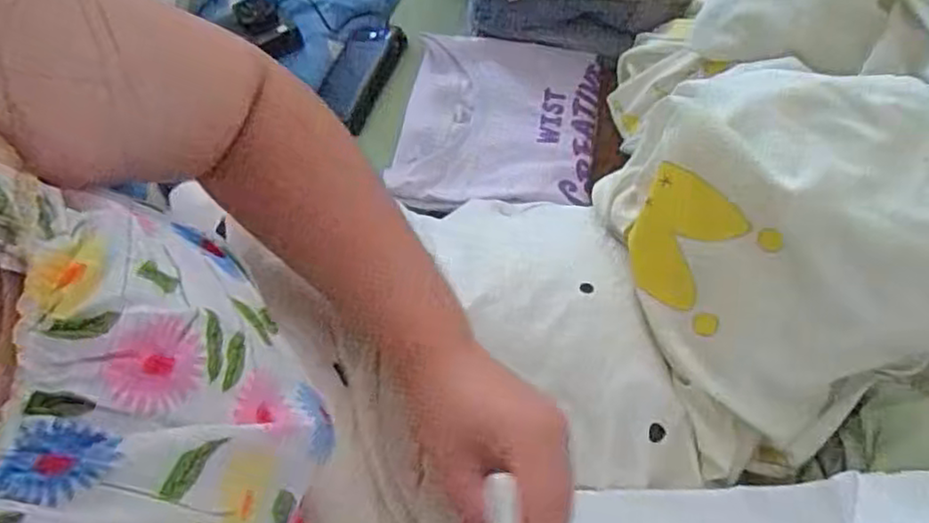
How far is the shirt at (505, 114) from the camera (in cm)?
75.1
